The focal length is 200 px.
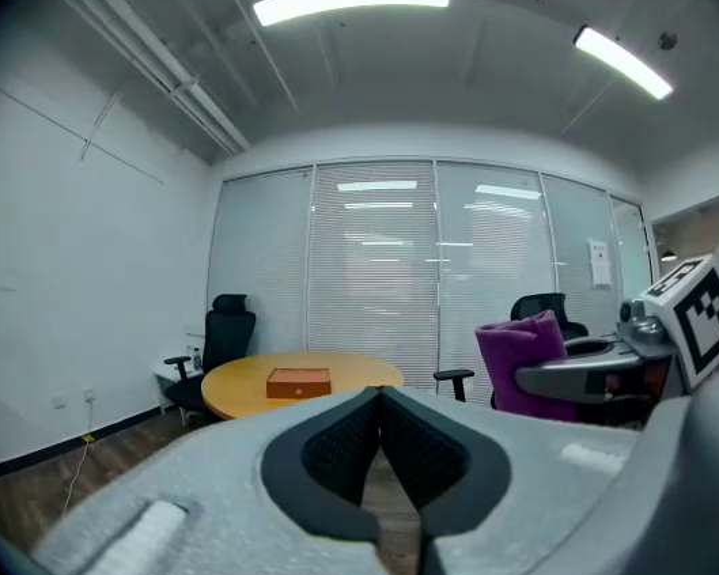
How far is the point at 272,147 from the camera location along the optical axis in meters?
1.965

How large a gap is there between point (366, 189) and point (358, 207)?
7.53 inches

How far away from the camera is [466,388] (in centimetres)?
147.7

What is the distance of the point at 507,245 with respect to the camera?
4.990 ft

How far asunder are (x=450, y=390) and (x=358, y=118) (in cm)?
281.0

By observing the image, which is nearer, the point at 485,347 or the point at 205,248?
the point at 485,347

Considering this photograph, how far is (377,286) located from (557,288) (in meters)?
1.703

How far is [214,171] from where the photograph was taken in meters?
2.067

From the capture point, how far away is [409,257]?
1.651 m

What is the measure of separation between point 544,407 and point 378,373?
1022 millimetres

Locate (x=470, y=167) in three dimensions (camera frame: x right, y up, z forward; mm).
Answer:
(1048, 1166, 1632)

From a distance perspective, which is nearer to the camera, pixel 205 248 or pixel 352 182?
pixel 352 182

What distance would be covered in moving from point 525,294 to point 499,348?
1854 mm

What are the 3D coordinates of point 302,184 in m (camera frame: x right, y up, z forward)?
(-0.573, 1.006, 1.876)

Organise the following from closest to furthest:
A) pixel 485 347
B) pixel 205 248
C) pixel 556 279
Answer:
pixel 485 347 < pixel 556 279 < pixel 205 248

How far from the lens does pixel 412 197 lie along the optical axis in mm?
1692

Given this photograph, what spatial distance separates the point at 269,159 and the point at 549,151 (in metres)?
3.154

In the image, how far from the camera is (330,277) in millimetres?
1739

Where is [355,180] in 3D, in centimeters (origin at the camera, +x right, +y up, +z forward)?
(-5.3, 100.1, 179.0)

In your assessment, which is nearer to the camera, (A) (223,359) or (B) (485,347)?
(B) (485,347)

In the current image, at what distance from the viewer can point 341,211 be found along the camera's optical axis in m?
1.780

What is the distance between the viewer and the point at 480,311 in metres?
1.513

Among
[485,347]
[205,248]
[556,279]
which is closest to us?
[485,347]
